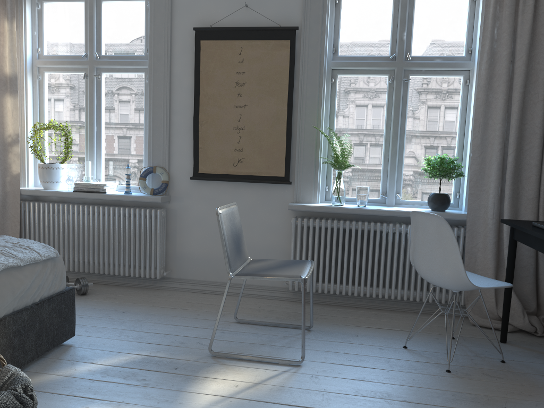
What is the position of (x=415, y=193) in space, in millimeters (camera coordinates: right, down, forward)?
(1074, -146, 3519)

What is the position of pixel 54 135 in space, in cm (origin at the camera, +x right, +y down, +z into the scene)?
(-184, -65, 398)

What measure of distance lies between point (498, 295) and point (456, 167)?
94 centimetres

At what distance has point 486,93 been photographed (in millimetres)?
3035

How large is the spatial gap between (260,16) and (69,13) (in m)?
1.62

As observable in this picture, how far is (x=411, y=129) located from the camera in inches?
137

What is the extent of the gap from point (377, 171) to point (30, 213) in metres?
2.77

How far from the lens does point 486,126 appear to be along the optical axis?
10.1ft

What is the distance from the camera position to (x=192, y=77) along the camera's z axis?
11.8 ft

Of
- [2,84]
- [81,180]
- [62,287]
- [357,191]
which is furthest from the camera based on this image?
[81,180]

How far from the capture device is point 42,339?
236 cm

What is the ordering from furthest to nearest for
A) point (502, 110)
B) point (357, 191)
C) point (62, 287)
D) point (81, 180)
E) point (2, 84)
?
point (81, 180) > point (2, 84) > point (357, 191) > point (502, 110) > point (62, 287)

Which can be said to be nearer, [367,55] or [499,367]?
[499,367]

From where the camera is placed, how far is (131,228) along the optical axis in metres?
3.65

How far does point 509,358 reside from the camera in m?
2.67

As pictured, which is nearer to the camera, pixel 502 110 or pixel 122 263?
pixel 502 110

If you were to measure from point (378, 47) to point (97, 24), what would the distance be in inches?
87.8

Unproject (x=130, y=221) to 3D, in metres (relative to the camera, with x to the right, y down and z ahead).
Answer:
(-1.11, 0.07, 3.70)

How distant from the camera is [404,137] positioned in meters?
3.47

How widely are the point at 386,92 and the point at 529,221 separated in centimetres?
135

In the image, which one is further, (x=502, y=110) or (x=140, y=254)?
(x=140, y=254)

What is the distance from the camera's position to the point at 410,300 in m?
3.34

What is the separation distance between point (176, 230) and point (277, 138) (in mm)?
1087
